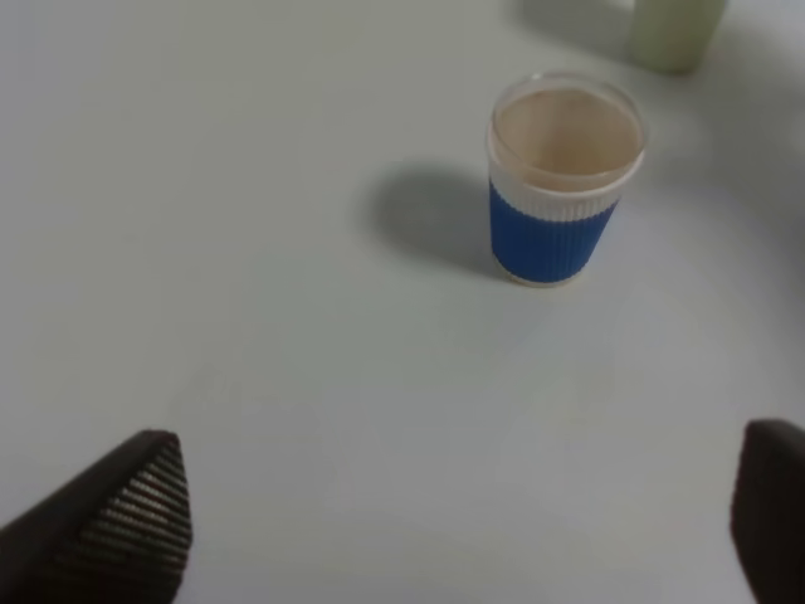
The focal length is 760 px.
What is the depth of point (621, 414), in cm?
24.0
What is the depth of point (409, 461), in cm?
23.2
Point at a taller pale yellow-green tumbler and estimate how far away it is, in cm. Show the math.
Position in the image: (672, 27)
Opposite edges: (628, 37), (712, 37)
Span in pixels = 712 − 628 = 84 px
True span ≈ 3.3 cm
Distance = focal length × true span ÷ span in pixels = 760 × 3.3 ÷ 84 = 29.9 cm
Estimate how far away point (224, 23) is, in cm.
34.3
